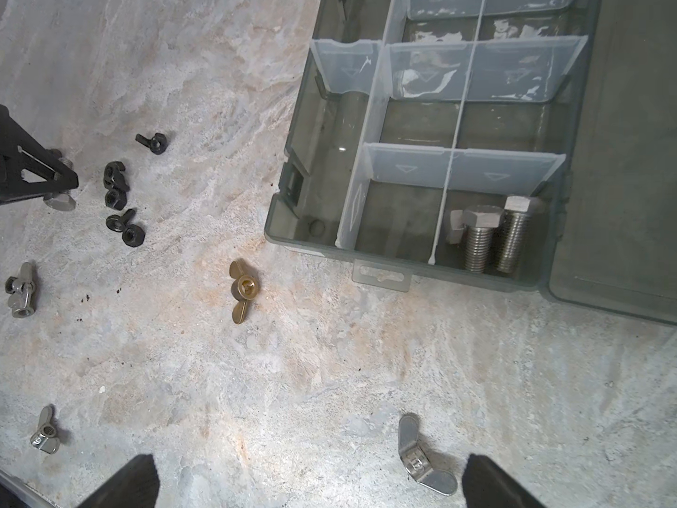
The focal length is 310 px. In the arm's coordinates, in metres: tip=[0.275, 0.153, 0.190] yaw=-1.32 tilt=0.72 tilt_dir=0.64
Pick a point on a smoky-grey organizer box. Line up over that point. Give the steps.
Smoky-grey organizer box: pixel (443, 88)
Spot straight below the gripper: (373, 397)
Offset right in the image ≈ 0.070 m
Offset up in the image ≈ 0.233 m
Image right, in the arm's axes = (cos(yaw), sin(yaw)) = (cos(-1.32), sin(-1.32)) = (0.248, -0.969)
Image up, in the arm's axes = (-sin(yaw), cos(yaw)) = (0.969, 0.248)
Move = offset right · image right + offset up · image up = 0.070 · (0.248, -0.969) + 0.233 · (0.969, 0.248) = (0.243, -0.010) m
New position = tip + move = (0.275, 0.153) + (0.243, -0.010) = (0.518, 0.143) m
Length of the move = √(0.243² + (-0.010)²) = 0.243 m
Lined up already (within 0.02 m)? 0.243 ≥ 0.02, so no
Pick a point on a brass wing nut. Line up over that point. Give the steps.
Brass wing nut: pixel (246, 286)
Spot straight below the gripper: (373, 397)
Offset right in the image ≈ -0.114 m
Offset up in the image ≈ 0.092 m
Image right, in the arm's axes = (cos(yaw), sin(yaw)) = (cos(-1.32), sin(-1.32)) = (0.248, -0.969)
Image up, in the arm's axes = (-sin(yaw), cos(yaw)) = (0.969, 0.248)
Move = offset right · image right + offset up · image up = -0.114 · (0.248, -0.969) + 0.092 · (0.969, 0.248) = (0.061, 0.133) m
New position = tip + move = (0.275, 0.153) + (0.061, 0.133) = (0.336, 0.286) m
Length of the move = √(0.061² + 0.133²) = 0.146 m
Lined up already (within 0.02 m)? 0.146 ≥ 0.02, so no
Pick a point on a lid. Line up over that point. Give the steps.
Lid: pixel (665, 253)
Spot straight below the gripper: (373, 397)
Offset right in the image ≈ 0.200 m
Offset up in the image ≈ 0.095 m
Image right, in the arm's axes = (cos(yaw), sin(yaw)) = (cos(-1.32), sin(-1.32)) = (0.248, -0.969)
Image up, in the arm's axes = (-sin(yaw), cos(yaw)) = (0.969, 0.248)
Move = offset right · image right + offset up · image up = 0.200 · (0.248, -0.969) + 0.095 · (0.969, 0.248) = (0.142, -0.170) m
New position = tip + move = (0.275, 0.153) + (0.142, -0.170) = (0.417, -0.017) m
Length of the move = √(0.142² + (-0.170)²) = 0.222 m
Lined up already (within 0.02 m)? 0.222 ≥ 0.02, so no
